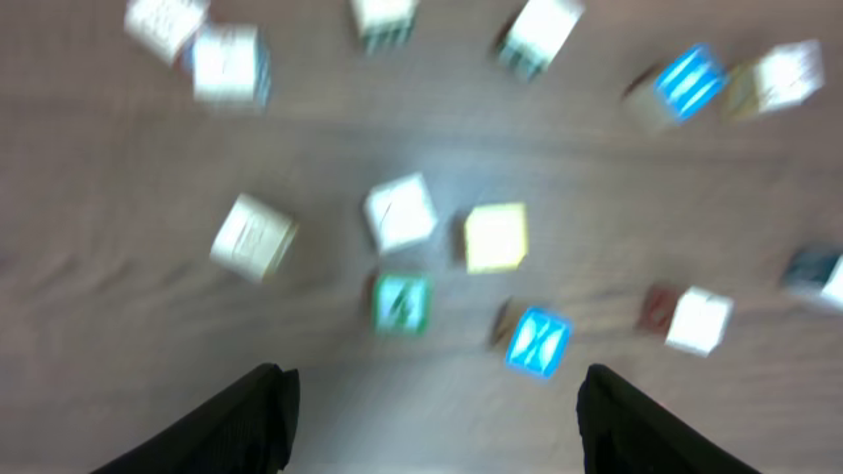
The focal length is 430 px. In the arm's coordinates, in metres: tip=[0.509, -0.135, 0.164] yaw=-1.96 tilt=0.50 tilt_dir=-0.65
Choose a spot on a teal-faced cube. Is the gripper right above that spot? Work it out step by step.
Teal-faced cube: pixel (402, 290)
Going straight down, the gripper lands at: (385, 305)
Offset right in the picture ~ 0.009 m
Offset up in the picture ~ 0.008 m
Picture right, in the arm's axes = (cos(yaw), sin(yaw)) = (cos(-1.96), sin(-1.96)) = (-0.379, -0.925)
Picture up, in the arm's axes = (-sin(yaw), cos(yaw)) = (0.925, -0.379)
Move = offset right * picture right + offset up * picture up = 0.009 * (-0.379, -0.925) + 0.008 * (0.925, -0.379) = (0.004, -0.011) m
Target = tip + move = (0.509, -0.135) + (0.004, -0.011) = (0.513, -0.146) m
Distance to move = sqrt(0.004**2 + (-0.011)**2) = 0.012 m
Lined up (within 0.02 m)? 0.012 < 0.02, so yes
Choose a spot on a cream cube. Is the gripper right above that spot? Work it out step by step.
Cream cube: pixel (256, 235)
Going straight down, the gripper lands at: (385, 305)
Offset right in the picture ~ -0.068 m
Offset up in the picture ~ 0.037 m
Picture right, in the arm's axes = (cos(yaw), sin(yaw)) = (cos(-1.96), sin(-1.96)) = (-0.379, -0.925)
Picture up, in the arm's axes = (-sin(yaw), cos(yaw)) = (0.925, -0.379)
Move = offset right * picture right + offset up * picture up = -0.068 * (-0.379, -0.925) + 0.037 * (0.925, -0.379) = (0.060, 0.049) m
Target = tip + move = (0.509, -0.135) + (0.060, 0.049) = (0.569, -0.086) m
Distance to move = sqrt(0.060**2 + 0.049**2) = 0.077 m
Lined up (within 0.02 m)? 0.077 >= 0.02, so no
